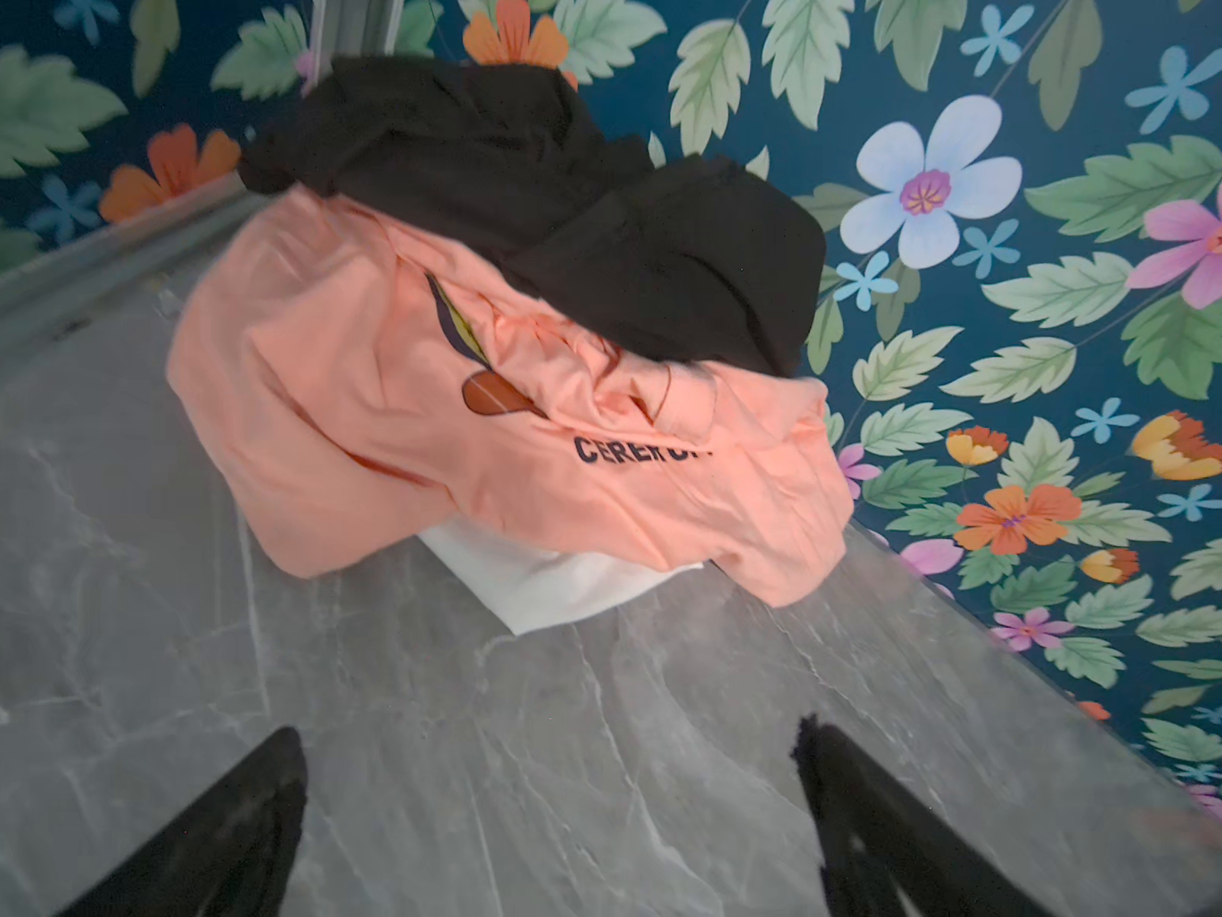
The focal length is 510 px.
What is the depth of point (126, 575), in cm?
18.3
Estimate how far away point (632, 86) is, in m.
0.325
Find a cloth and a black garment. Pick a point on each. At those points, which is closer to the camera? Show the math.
Cloth: pixel (364, 431), depth ~ 21.2 cm
Black garment: pixel (675, 256), depth ~ 25.5 cm
Compare the depths: 21.2 < 25.5
Answer: cloth
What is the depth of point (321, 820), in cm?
17.6
